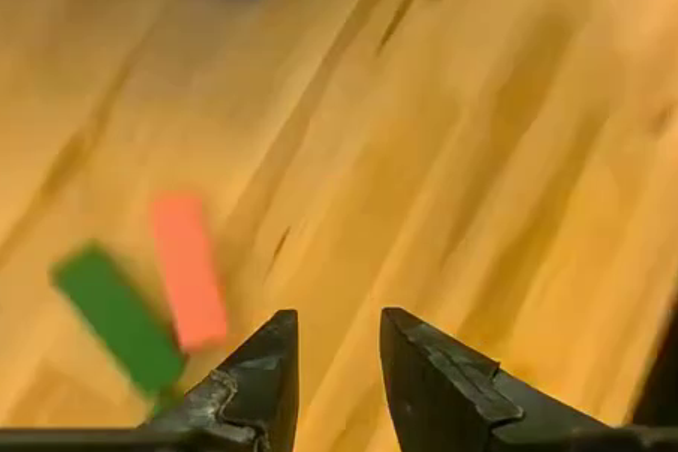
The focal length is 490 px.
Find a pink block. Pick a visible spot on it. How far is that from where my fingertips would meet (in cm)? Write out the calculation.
Where the fingertips would meet: pixel (346, 333), depth: about 11.0 cm
Pink block: pixel (187, 268), depth: about 23.7 cm
Forward = object depth - fingertip depth = 23.7 - 11.0 = 12.7 cm
Right of the fingertips: about -6.6 cm
Down from the fingertips: about -0.9 cm
Distance = sqrt(forward^2 + right^2 + down^2) = sqrt(12.7^2 + (-6.6)^2 + (-0.9)^2) = 14.3 cm
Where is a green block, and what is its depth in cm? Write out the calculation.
Position in the image: (118, 318)
Edge pixels: (73, 255), (174, 383)
Span in pixels = sqrt((174 - 73)^2 + (383 - 255)^2) = 163 px
True span: about 7.7 cm
Distance = focal length * true span / span in pixels = 490 * 7.7 / 163 = 23.1 cm
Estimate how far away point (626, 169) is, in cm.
31.9
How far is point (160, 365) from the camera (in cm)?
23.0
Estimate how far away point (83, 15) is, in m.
0.249
